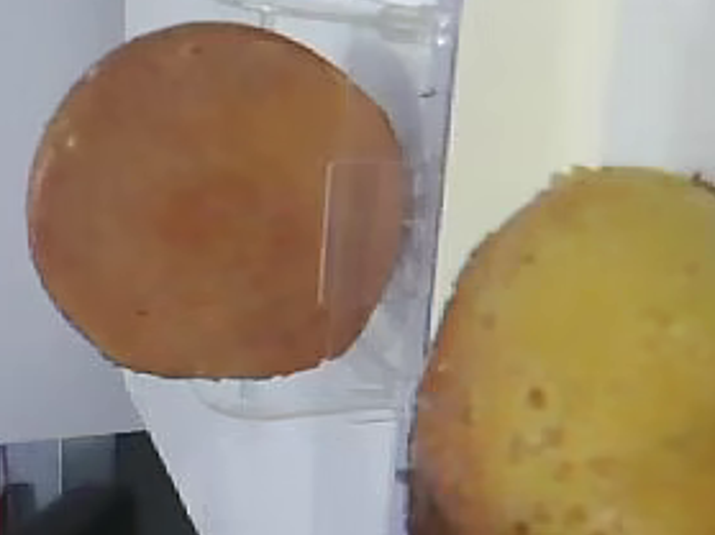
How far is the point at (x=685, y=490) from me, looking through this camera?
around 0.100m

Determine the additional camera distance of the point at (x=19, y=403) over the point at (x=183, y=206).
around 0.479m

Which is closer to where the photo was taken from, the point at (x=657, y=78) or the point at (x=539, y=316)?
the point at (x=539, y=316)

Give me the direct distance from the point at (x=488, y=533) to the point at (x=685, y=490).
around 0.020m

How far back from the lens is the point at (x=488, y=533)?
around 0.113m

